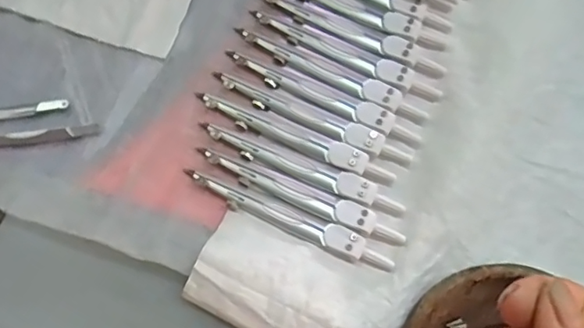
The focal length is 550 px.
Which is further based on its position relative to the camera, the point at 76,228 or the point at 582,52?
the point at 582,52

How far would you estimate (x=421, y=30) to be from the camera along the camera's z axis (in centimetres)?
34.4

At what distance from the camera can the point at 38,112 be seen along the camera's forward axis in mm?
340

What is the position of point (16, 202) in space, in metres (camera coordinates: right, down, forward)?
(-0.159, 0.022, 0.316)

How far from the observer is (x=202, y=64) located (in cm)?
34.6

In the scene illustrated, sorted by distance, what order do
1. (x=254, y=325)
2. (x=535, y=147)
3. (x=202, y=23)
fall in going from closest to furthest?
(x=254, y=325) < (x=535, y=147) < (x=202, y=23)

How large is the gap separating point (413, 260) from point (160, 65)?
0.642 ft

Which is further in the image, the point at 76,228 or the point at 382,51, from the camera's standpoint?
the point at 382,51

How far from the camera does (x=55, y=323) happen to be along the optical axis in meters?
0.302

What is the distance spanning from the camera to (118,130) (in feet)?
1.114

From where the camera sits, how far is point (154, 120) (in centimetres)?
33.8

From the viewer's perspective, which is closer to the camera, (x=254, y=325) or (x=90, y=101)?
(x=254, y=325)

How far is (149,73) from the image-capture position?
34.7 centimetres

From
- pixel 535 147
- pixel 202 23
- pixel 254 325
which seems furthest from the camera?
pixel 202 23

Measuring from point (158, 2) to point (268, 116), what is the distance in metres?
0.107

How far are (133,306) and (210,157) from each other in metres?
0.095

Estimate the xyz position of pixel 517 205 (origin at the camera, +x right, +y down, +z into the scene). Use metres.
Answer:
(0.130, 0.024, 0.314)

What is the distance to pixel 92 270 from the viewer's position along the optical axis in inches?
11.97

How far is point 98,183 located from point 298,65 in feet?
0.463

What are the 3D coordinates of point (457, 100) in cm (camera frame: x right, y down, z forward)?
(9.9, -3.8, 32.6)

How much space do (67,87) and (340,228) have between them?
19.3 cm

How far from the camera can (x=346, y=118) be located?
329mm

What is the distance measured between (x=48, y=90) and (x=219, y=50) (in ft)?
0.364
